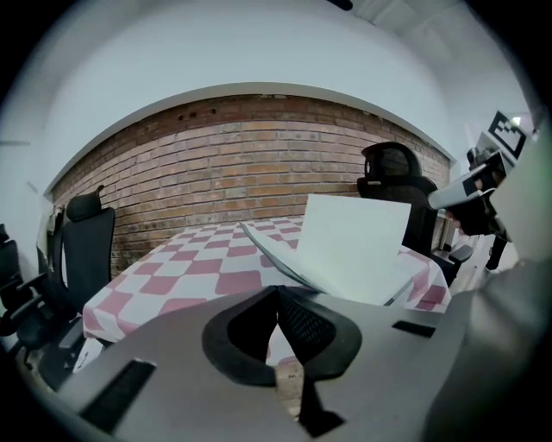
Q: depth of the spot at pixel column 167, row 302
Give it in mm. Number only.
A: 164
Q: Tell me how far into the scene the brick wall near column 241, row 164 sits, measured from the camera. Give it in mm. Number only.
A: 625
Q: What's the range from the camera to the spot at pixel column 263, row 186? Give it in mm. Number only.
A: 669
